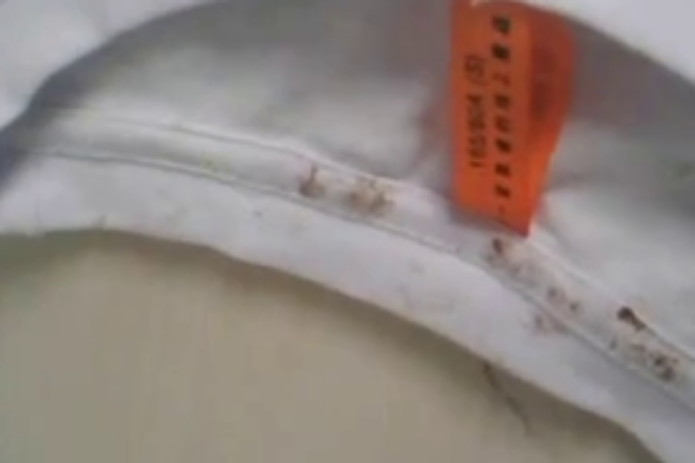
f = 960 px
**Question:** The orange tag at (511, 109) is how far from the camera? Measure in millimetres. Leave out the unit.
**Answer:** 165

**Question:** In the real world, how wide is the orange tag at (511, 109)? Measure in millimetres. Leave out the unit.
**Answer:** 21

